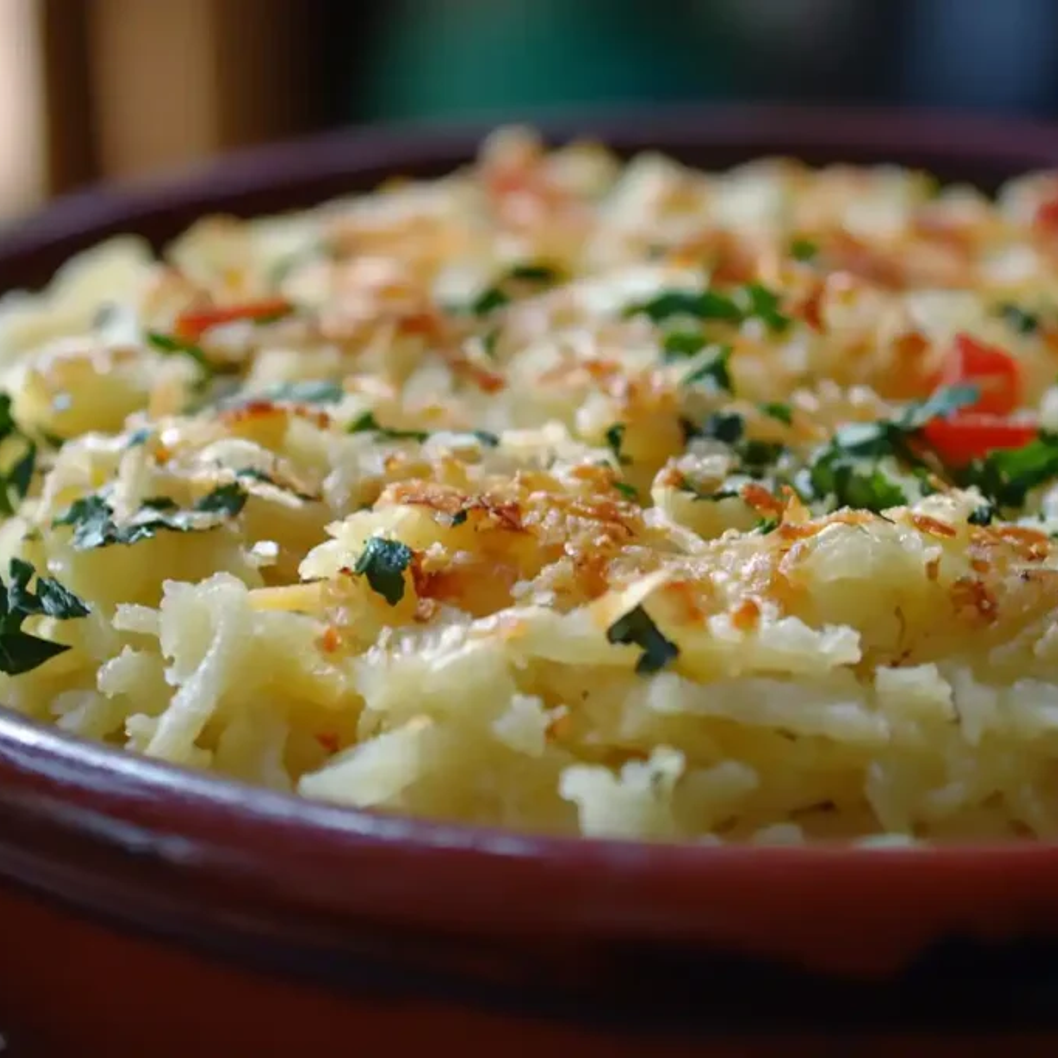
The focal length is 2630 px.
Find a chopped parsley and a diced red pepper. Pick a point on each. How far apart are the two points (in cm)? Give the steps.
Chopped parsley: pixel (147, 518), depth ~ 28.4 cm
Diced red pepper: pixel (228, 316), depth ~ 35.0 cm
Difference in the image plane ~ 2.7 cm
Depth difference = 35.0 - 28.4 = 6.6 cm
Straight-line distance = sqrt(difference in the image plane**2 + depth difference**2) = sqrt(2.7**2 + 6.6**2) = 7.1 cm
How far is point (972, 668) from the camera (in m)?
0.263
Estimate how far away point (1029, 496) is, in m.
0.305
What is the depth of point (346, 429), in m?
0.308
